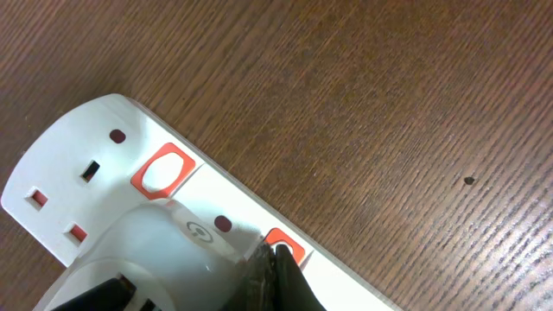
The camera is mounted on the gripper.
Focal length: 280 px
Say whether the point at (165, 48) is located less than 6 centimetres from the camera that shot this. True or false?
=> False.
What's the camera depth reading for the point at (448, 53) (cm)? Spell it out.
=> Thirteen centimetres.
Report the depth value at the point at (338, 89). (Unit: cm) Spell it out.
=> Thirteen centimetres.
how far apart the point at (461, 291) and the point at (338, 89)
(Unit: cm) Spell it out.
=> Ten centimetres.
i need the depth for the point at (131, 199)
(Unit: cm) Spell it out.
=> Eleven centimetres.
